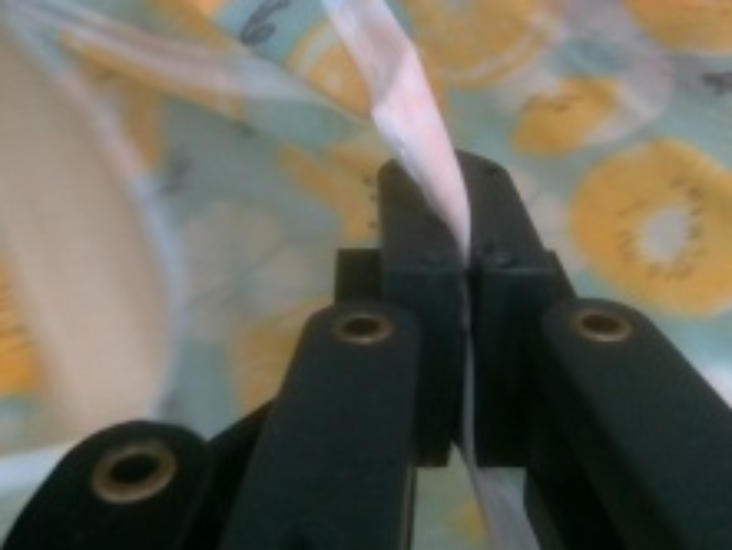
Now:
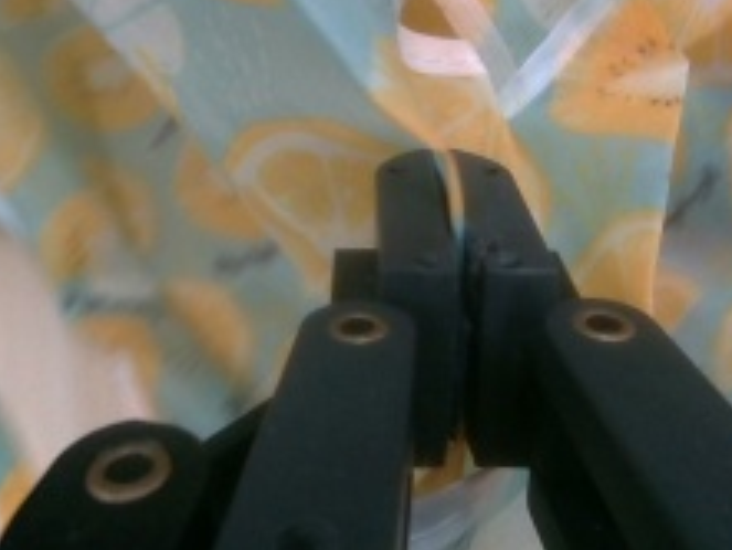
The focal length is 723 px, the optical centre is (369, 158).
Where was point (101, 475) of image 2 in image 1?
on the gripper
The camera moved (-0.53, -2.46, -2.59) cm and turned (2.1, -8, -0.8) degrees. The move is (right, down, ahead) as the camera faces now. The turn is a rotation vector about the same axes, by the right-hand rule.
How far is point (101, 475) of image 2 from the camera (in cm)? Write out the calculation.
Same point in image 1: it moves with the camera, so can't triangulate
Depth: about 5.4 cm
